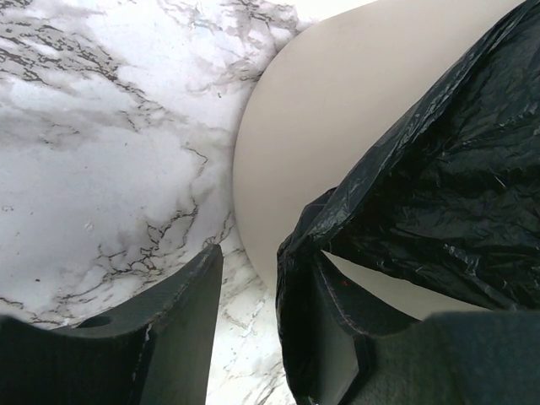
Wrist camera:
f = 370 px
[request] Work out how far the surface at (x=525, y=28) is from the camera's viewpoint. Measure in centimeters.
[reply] 9.9 cm.
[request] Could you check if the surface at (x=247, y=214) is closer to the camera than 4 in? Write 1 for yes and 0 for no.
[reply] 0
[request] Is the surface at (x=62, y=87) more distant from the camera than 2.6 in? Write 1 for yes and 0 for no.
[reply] 1
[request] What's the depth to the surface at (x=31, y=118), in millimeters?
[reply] I'd estimate 143 mm.
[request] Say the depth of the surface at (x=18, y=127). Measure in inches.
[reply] 5.5 in from the camera.
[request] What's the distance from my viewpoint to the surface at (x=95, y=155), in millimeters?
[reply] Maybe 161 mm.
